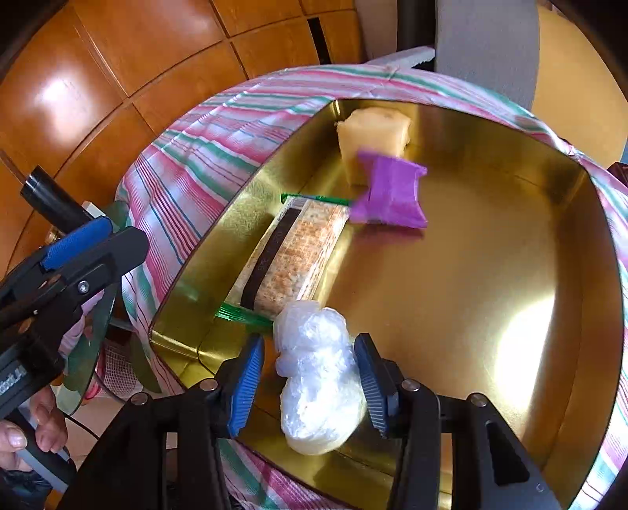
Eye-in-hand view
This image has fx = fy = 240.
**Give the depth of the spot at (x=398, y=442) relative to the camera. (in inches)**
Roughly 4.1 inches

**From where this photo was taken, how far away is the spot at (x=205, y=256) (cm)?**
Roughly 15.0 centimeters

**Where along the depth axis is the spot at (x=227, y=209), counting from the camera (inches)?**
Roughly 6.0 inches

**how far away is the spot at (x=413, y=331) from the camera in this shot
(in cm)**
Roughly 13.4 centimeters

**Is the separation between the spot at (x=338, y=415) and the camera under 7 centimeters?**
Nope

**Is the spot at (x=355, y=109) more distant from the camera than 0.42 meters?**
Nope

